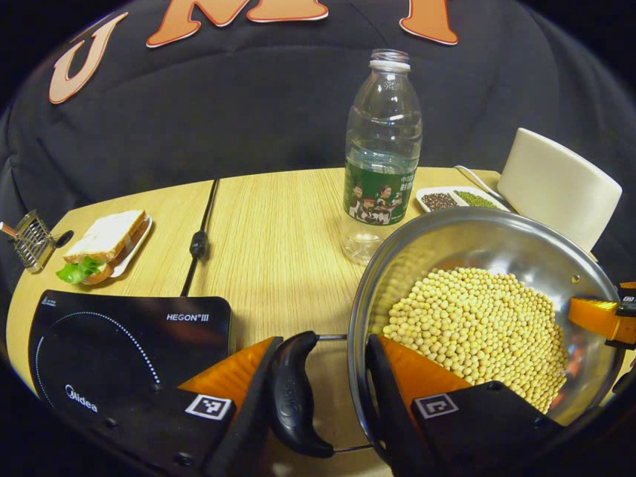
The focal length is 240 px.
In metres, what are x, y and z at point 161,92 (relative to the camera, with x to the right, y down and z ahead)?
(-0.326, -0.341, 0.318)

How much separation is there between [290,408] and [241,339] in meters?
0.114

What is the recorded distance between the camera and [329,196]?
354mm

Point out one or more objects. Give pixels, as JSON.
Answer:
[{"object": "induction cooktop", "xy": [127, 347]}]

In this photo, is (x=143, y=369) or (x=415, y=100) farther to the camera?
(x=415, y=100)

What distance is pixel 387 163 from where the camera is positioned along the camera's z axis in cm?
15.8

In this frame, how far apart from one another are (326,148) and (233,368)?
469mm

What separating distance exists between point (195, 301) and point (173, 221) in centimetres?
22.4

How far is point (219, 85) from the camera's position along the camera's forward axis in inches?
13.35

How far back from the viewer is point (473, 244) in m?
0.190

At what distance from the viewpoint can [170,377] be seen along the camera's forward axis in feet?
0.324

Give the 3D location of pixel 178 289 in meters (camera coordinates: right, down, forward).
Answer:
(-0.144, 0.060, 0.211)

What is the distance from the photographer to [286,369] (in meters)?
0.097

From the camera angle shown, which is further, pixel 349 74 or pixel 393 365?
pixel 349 74

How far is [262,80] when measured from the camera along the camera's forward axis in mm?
348

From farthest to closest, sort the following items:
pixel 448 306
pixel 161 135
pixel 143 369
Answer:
pixel 161 135
pixel 448 306
pixel 143 369

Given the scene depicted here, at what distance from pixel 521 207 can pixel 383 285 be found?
329mm

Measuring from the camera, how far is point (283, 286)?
0.221 m
